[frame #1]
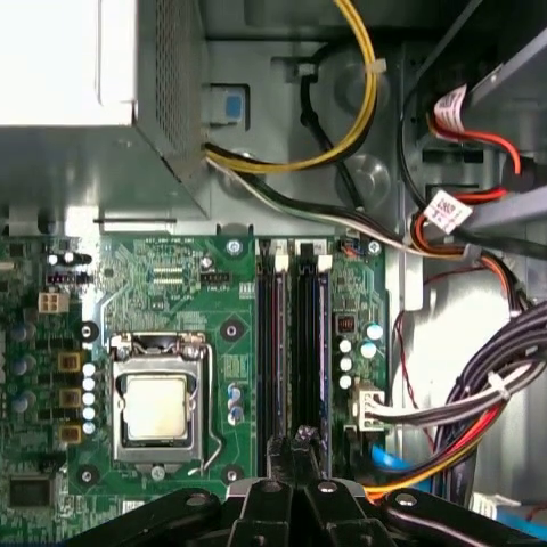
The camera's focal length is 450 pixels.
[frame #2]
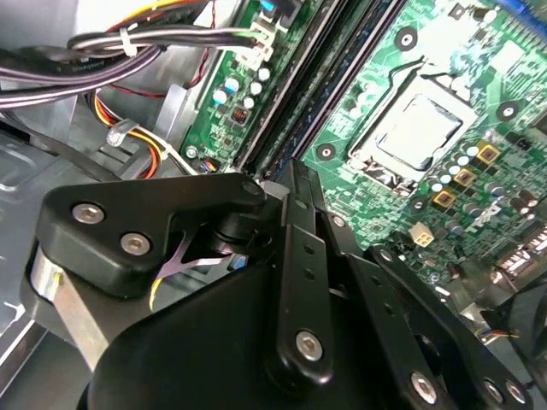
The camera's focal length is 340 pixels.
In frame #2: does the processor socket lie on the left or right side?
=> right
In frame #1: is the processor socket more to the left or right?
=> left
